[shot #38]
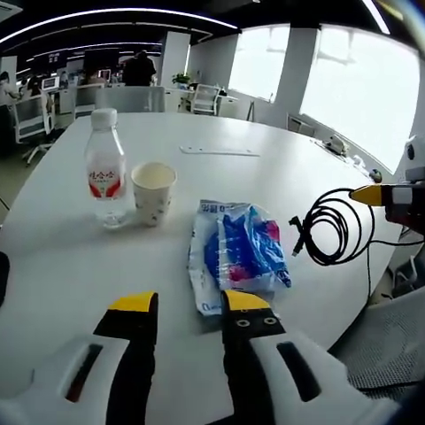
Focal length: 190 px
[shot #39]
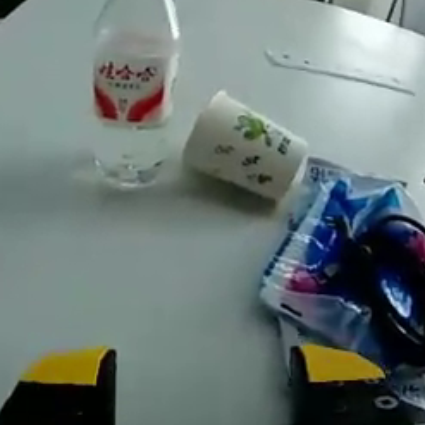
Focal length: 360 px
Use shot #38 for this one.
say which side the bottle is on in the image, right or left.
left
